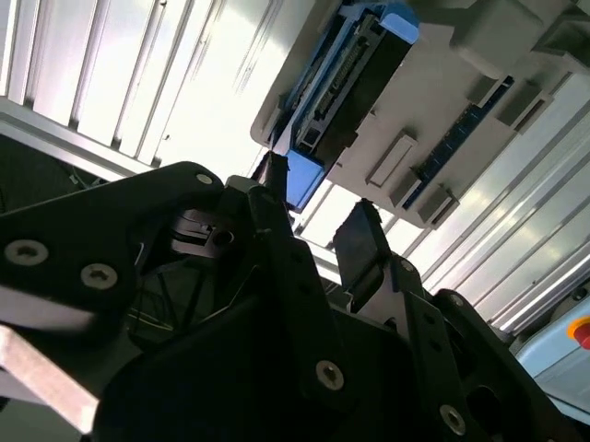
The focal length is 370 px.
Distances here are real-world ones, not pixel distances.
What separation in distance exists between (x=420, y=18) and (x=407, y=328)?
224 mm

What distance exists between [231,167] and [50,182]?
1206 mm

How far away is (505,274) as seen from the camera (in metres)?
0.424

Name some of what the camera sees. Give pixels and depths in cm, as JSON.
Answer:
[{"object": "fixture", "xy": [443, 119], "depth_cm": 32.0}, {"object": "disk", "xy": [355, 74], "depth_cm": 16.4}]

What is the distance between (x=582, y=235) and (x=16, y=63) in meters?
0.579

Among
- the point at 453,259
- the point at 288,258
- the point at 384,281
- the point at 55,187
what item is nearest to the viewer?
the point at 288,258

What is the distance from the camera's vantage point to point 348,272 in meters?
0.134

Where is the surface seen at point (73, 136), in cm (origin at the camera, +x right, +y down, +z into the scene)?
(-20.7, -7.8, 34.1)

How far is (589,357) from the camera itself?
1.445ft

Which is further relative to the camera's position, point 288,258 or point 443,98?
point 443,98

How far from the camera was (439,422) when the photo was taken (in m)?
0.064

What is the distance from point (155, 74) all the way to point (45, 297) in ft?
0.992

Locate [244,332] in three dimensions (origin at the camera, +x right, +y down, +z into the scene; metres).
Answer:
(-0.010, 0.023, 0.074)

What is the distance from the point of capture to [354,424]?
0.064 m

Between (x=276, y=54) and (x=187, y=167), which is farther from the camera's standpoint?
(x=276, y=54)

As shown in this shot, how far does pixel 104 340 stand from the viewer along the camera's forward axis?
0.064m

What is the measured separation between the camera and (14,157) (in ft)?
4.016

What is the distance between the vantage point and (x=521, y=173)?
357mm
